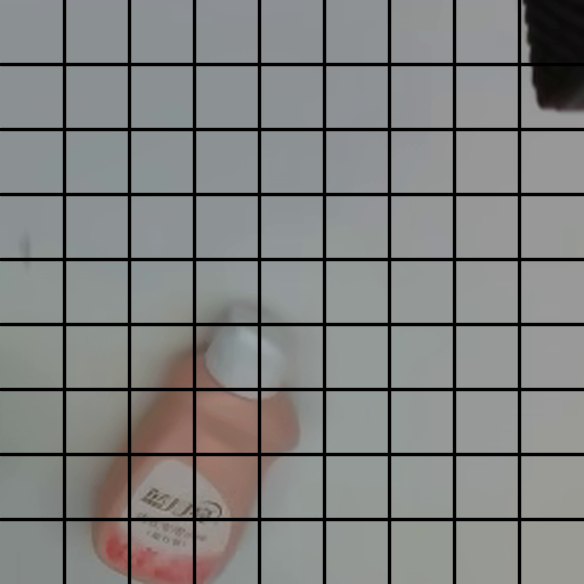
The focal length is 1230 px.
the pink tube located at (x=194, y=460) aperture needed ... 48 mm
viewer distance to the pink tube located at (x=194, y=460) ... 427 mm
